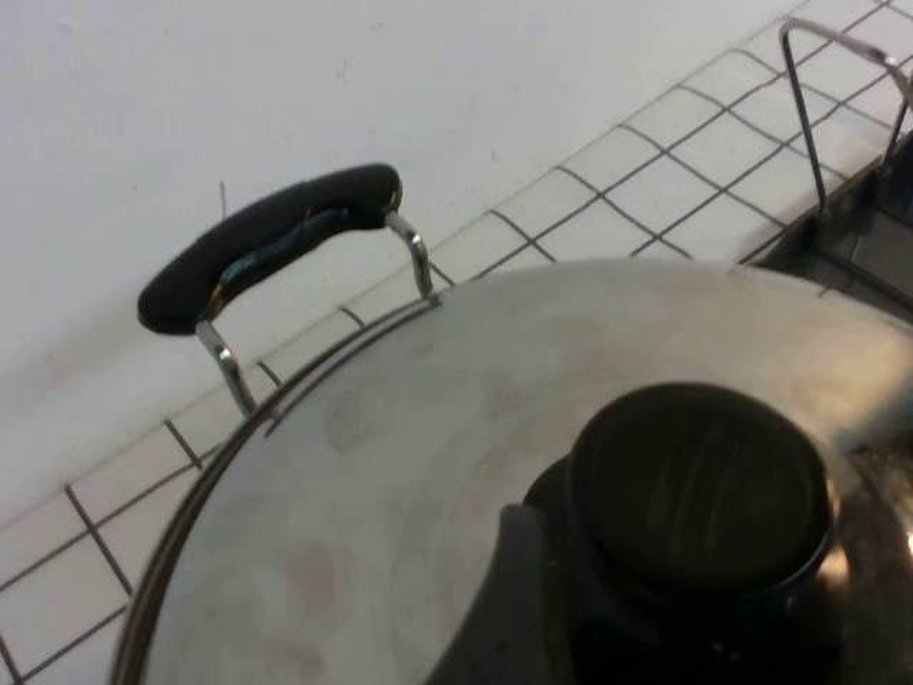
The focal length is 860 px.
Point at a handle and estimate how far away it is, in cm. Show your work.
Position in the image: (274, 231)
Edge pixels: (138, 316), (395, 172)
Apparent size = sqrt((395 - 138)^2 + (316 - 172)^2) = 295 px
True size: about 9.1 cm
Depth = focal length * true size / apparent size = 860 * 9.1 / 295 = 26.5 cm
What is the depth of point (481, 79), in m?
0.428
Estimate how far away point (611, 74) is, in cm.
49.0
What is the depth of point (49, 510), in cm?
39.9
